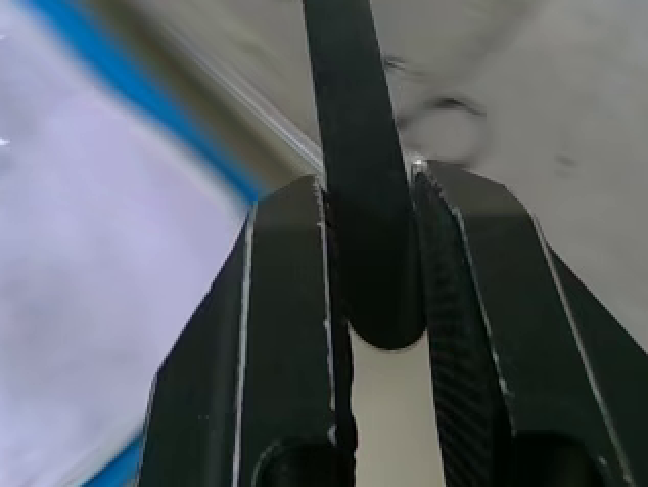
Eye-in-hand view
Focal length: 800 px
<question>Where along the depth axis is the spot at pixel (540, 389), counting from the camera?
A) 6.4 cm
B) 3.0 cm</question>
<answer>A)</answer>
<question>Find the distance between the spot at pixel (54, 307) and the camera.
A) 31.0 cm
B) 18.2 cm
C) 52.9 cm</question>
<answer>B)</answer>
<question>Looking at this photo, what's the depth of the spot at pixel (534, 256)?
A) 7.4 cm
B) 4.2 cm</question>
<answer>A)</answer>
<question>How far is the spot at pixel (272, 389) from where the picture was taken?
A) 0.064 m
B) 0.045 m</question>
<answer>A)</answer>
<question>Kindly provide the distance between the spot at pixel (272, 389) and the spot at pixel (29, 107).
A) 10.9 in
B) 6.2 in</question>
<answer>B)</answer>
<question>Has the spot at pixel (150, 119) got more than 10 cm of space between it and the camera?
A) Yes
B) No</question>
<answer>A)</answer>
